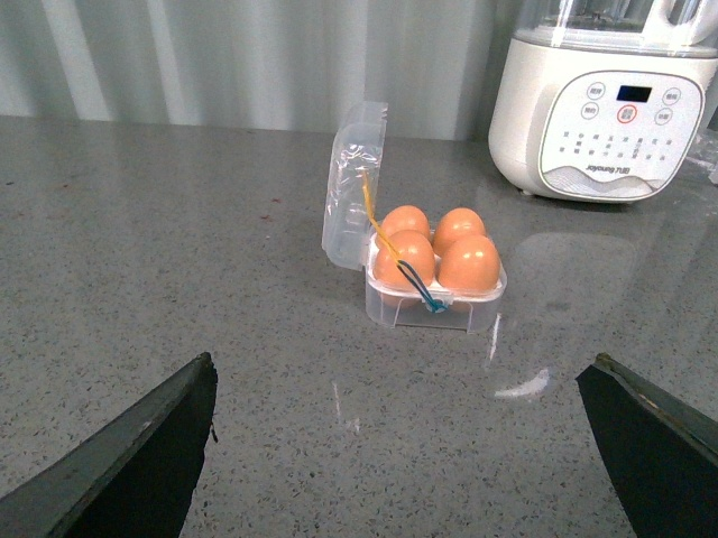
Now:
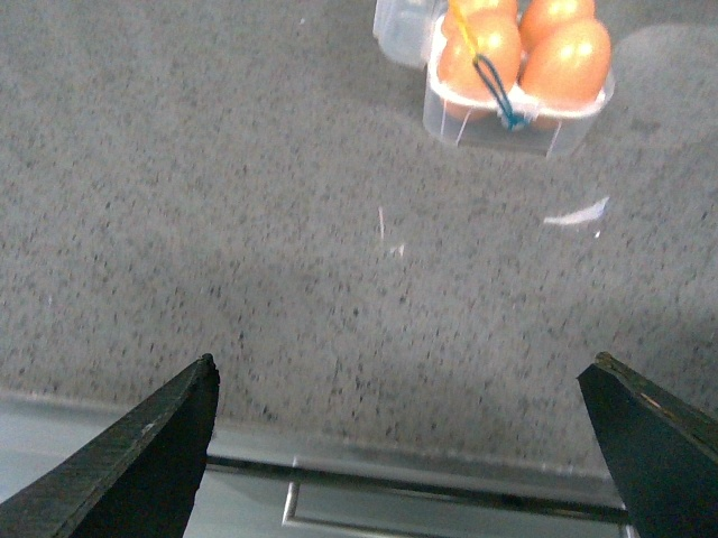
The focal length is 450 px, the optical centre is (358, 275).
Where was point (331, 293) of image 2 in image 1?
[289, 458]
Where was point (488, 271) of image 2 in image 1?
[427, 431]
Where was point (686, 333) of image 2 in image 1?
[600, 474]
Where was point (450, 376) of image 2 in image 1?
[399, 530]
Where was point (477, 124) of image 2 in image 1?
[408, 310]
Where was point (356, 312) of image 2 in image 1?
[312, 474]
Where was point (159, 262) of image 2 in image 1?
hidden
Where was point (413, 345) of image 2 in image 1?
[364, 502]
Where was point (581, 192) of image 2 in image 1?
[498, 360]
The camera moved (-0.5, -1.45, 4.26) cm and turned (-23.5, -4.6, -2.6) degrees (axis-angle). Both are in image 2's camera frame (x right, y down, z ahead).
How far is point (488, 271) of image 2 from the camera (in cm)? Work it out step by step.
Same point in image 1: (427, 431)
Lens distortion: small
With the camera's turn undone = (427, 431) rotated by (23.5, 4.6, 2.6) degrees = (457, 245)
Disparity in x = 457 − 488 = -31 px
Pixels from centre = 457 − 358 = 99 px
Depth = (focal length × move right − pixels from centre × move ahead) / disparity = (450 × (-0.5) − 99 × 4.26) / (-31) = (-225 − 421.74) / (-31) = -646.74 / (-31) = 20.9 cm
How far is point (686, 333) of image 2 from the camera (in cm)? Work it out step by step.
Same point in image 1: (600, 474)
Lens distortion: small
With the camera's turn undone = (600, 474) rotated by (23.5, 4.6, 2.6) degrees = (619, 293)
Disparity in x = 619 − 686 = -67 px
Pixels from centre = 619 − 358 = 261 px
Depth = (focal length × move right − pixels from centre × move ahead) / disparity = (450 × (-0.5) − 261 × 4.26) / (-67) = (-225 − 1111.86) / (-67) = -1336.86 / (-67) = 20.0 cm
